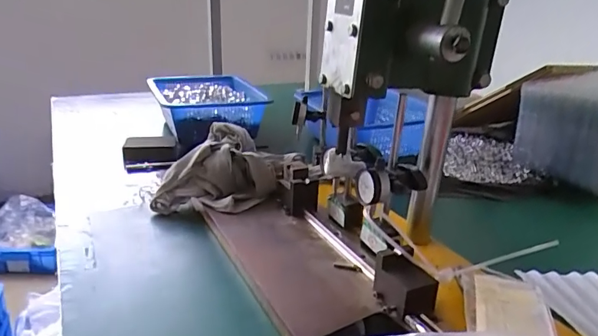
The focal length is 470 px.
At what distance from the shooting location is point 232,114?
99.2 centimetres

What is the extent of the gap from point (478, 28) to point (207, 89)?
0.781m

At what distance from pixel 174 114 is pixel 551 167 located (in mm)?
722

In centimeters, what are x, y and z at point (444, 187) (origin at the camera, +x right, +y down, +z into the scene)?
(26.5, 3.5, 86.1)

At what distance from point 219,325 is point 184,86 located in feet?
2.588

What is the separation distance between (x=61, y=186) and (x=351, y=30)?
1.507 m

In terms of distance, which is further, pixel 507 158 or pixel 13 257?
pixel 13 257

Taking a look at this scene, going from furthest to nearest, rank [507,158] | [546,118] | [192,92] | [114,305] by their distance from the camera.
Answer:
[192,92]
[507,158]
[546,118]
[114,305]

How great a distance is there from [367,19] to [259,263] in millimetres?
299

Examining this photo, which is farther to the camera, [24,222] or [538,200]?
[24,222]

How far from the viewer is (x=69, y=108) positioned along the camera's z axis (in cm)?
142.8

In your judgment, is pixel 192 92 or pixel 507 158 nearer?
pixel 507 158

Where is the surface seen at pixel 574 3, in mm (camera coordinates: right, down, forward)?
(602, -360, 1037)

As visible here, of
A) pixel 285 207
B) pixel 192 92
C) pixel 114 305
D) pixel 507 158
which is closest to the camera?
pixel 114 305

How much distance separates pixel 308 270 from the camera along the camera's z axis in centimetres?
53.4

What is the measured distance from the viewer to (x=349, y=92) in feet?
1.532

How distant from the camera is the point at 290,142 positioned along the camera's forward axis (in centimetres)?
103.5

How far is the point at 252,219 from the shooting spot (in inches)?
25.69

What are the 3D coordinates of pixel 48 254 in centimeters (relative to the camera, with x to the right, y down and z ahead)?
(-101.3, 35.1, 191.2)

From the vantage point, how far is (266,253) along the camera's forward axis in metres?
0.572

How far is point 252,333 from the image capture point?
0.487 m

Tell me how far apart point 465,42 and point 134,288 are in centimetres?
43.1

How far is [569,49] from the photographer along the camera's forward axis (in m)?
1.115
